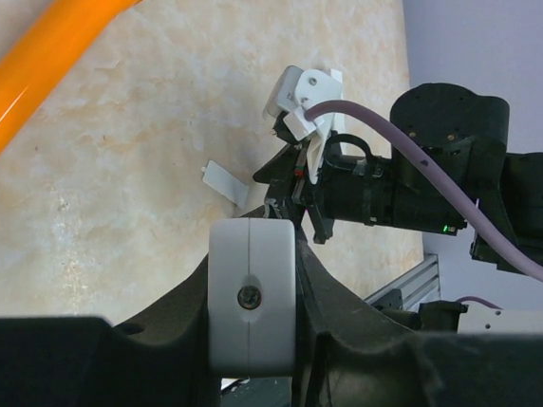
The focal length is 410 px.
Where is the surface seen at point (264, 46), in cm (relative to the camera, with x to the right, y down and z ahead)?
(-0.8, -18.1, 47.1)

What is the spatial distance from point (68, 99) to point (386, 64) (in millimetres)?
584

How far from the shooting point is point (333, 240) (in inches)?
22.68

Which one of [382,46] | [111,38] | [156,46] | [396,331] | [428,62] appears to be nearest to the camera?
[396,331]

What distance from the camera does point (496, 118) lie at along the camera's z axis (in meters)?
0.246

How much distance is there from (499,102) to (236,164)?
0.254 m

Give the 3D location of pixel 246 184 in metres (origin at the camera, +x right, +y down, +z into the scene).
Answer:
(-0.027, -0.021, 0.443)

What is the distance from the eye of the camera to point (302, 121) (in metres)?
0.276

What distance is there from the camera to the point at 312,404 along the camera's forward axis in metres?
0.093

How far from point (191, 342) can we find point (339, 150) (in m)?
0.310

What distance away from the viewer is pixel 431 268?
86.2 centimetres

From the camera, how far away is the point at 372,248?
26.22 inches

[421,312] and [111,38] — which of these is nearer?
[111,38]

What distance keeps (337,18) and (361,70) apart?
93 mm

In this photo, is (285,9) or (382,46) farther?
(382,46)

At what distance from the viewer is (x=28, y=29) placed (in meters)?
0.257

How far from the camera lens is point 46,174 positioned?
0.285 metres

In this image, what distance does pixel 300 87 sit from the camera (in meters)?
0.285

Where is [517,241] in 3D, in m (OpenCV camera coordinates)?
(0.165, 0.025, 0.277)

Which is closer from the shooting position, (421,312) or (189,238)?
(189,238)

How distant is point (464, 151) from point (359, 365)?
0.227 meters

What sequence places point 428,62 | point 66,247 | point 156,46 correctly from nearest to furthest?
point 66,247 → point 156,46 → point 428,62

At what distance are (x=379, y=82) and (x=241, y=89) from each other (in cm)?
35.1
